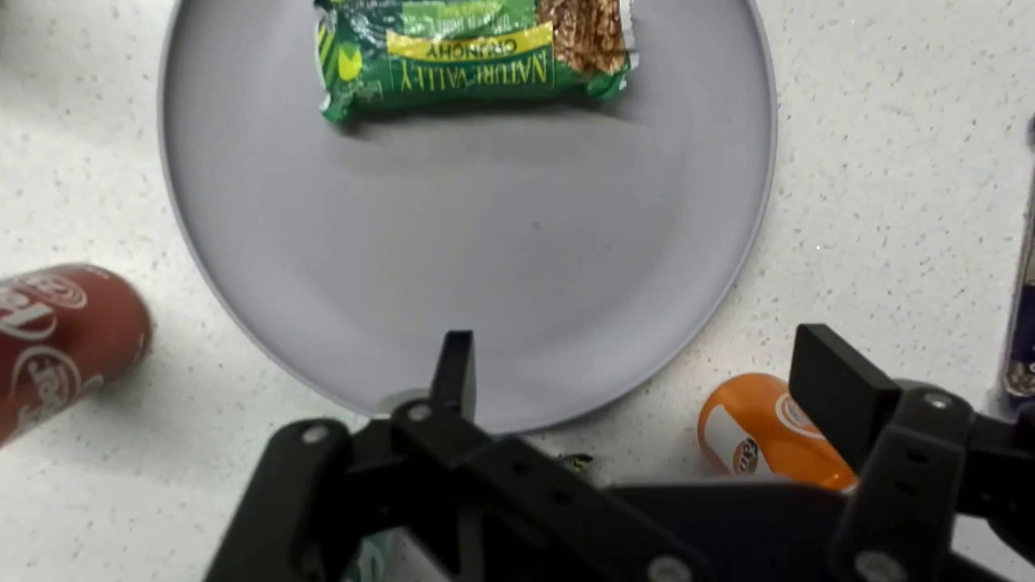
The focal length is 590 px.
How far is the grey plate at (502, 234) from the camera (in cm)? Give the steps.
Actual size ≈ 26.0 cm
Edge pixels: (175, 216), (763, 216)
Size in pixels = 763 - 175 = 588 px
Depth = focal length × actual size / size in pixels = 590 × 26.0 / 588 = 26.1 cm
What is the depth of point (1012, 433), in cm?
10.7
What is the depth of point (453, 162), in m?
0.27
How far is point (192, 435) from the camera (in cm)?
28.9
